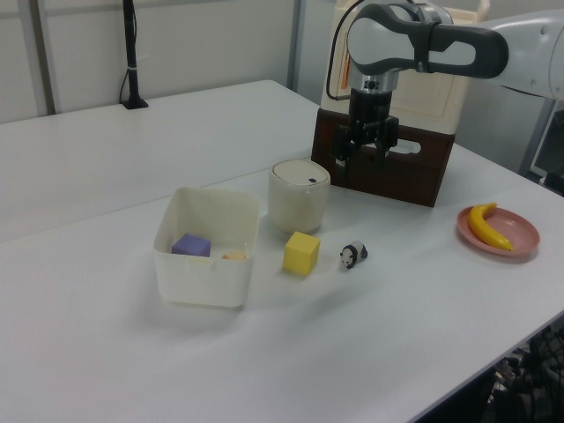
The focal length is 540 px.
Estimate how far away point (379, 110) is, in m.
0.952
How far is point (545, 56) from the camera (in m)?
0.640
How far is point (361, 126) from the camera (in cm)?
97.9
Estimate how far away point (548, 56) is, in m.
0.637
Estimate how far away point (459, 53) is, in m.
0.689
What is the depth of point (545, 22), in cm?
64.6
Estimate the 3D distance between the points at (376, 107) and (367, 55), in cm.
17.2
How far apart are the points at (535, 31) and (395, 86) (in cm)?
31.4
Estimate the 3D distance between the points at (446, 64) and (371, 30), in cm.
12.6
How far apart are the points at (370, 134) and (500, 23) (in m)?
0.357
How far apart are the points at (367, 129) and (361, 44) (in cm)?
22.8
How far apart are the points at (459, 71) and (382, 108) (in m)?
0.258
